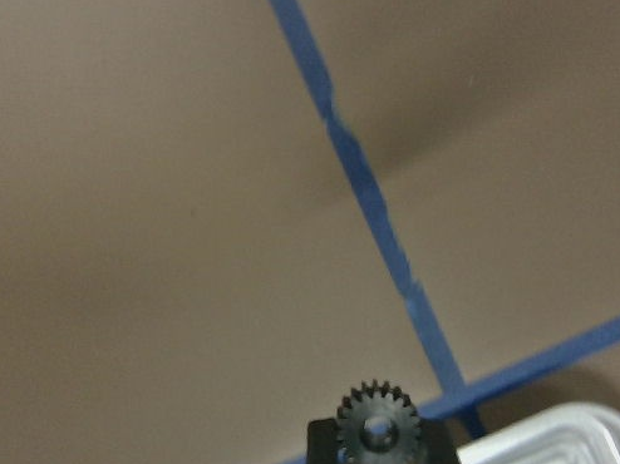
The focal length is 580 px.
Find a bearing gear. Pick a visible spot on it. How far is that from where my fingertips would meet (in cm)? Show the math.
Where the fingertips would meet: at (376, 458), depth ~ 16.0 cm
Bearing gear: at (377, 416), depth ~ 14.7 cm
Ahead = object depth - fingertip depth = 14.7 - 16.0 = -1.3 cm
Right of the fingertips ~ -0.1 cm
Down from the fingertips ~ -1.5 cm
Straight-line distance = sqrt(ahead**2 + right**2 + down**2) = sqrt((-1.3)**2 + (-0.1)**2 + (-1.5)**2) = 2.0 cm
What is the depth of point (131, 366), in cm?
26.0
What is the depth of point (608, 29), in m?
0.230
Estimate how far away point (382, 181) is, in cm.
24.2
